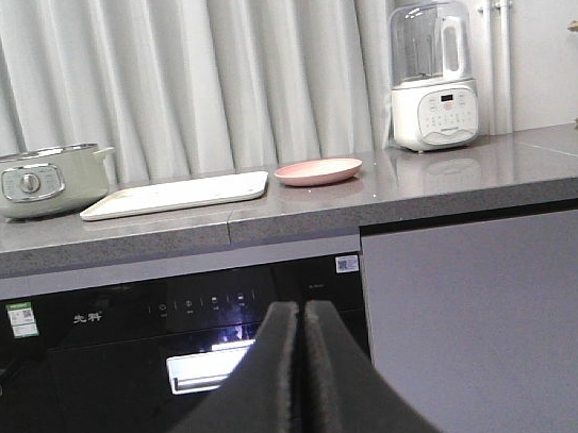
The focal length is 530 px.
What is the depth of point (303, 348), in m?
0.103
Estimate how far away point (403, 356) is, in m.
1.001
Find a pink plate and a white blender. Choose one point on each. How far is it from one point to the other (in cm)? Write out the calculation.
Pink plate: at (341, 171), depth: about 110.1 cm
White blender: at (433, 82), depth: about 132.3 cm
Offset across the image: about 34.4 cm
Depth offset = 132.3 - 110.1 = 22.2 cm
Straight-line distance = sqrt(offset across the image^2 + depth offset^2) = sqrt(34.4^2 + 22.2^2) = 40.9 cm
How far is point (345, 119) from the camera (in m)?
1.525
